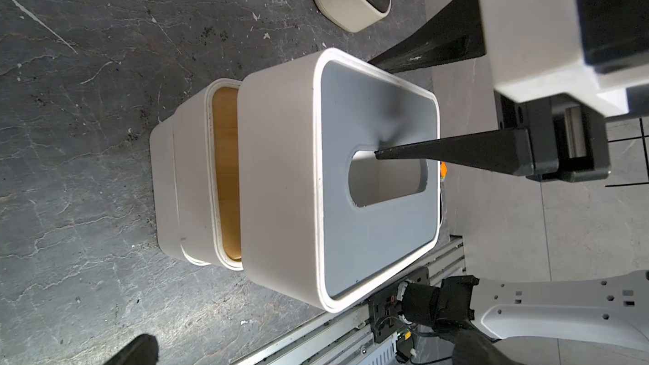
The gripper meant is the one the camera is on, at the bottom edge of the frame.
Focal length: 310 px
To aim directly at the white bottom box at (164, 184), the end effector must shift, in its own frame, down.
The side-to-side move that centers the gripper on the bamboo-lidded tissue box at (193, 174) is 7.9 centimetres to the left.
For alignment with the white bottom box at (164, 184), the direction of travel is left.
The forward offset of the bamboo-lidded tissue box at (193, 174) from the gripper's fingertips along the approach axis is 13.1 centimetres.
